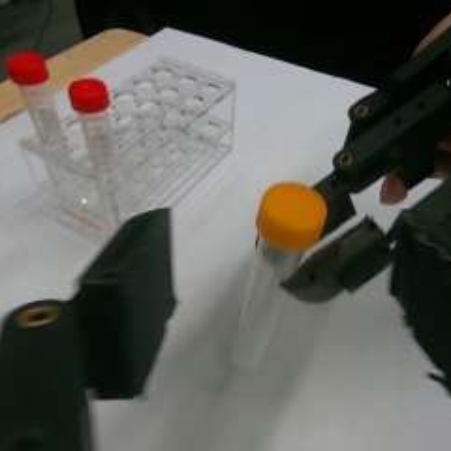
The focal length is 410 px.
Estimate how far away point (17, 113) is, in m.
0.452
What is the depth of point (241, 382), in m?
0.245
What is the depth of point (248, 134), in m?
0.416
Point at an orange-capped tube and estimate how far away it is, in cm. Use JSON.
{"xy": [292, 213], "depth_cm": 12.6}
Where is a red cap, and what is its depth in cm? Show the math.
Location: (25, 62)
Edges: (10, 72), (45, 64)
Size in the image = √((45 − 10)² + (72 − 64)²) = 36 px
Physical size ≈ 1.9 cm
Depth = focal length × physical size ÷ size in the image = 410 × 1.9 ÷ 36 = 21.6 cm
